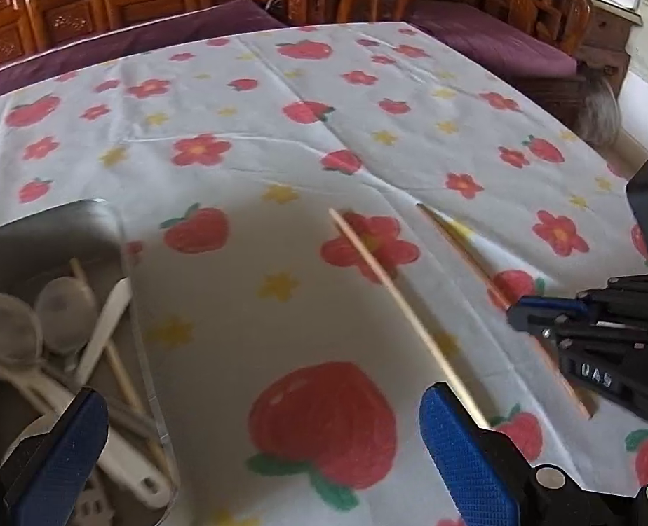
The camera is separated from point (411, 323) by 27 cm.
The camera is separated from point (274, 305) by 27 cm.
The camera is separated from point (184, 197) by 33 cm.
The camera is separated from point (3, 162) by 36 cm.
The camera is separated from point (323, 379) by 24 cm.
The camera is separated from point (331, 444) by 21 cm.
